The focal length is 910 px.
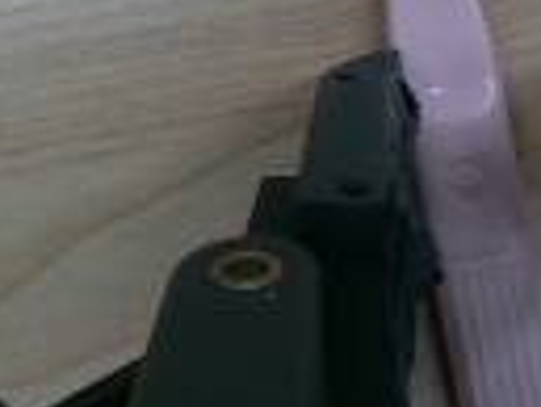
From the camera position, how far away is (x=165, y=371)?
0.06 metres

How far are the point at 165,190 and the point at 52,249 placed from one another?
16mm

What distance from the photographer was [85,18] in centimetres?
11.0

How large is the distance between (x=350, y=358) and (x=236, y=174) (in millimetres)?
41

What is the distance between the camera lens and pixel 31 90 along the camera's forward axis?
0.368 ft

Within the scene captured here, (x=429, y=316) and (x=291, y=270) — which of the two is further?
(x=429, y=316)

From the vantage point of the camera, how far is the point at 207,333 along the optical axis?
0.07 metres

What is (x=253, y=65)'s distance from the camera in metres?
0.11

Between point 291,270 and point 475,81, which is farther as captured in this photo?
point 475,81

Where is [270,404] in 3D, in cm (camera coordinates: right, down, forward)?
(0.0, 1.3, 6.0)

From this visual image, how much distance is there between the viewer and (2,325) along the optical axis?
0.393 ft

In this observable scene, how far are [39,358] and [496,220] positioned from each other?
0.06 m

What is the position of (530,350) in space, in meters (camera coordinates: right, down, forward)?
(0.033, 0.018, 0.112)

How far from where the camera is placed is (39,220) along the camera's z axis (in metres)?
0.12

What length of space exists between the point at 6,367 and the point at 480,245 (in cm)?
6.2

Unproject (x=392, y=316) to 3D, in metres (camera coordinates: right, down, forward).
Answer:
(0.010, 0.009, 0.076)

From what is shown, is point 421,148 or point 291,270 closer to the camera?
point 291,270

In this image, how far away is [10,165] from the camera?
0.376 ft

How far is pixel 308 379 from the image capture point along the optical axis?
2.43 inches
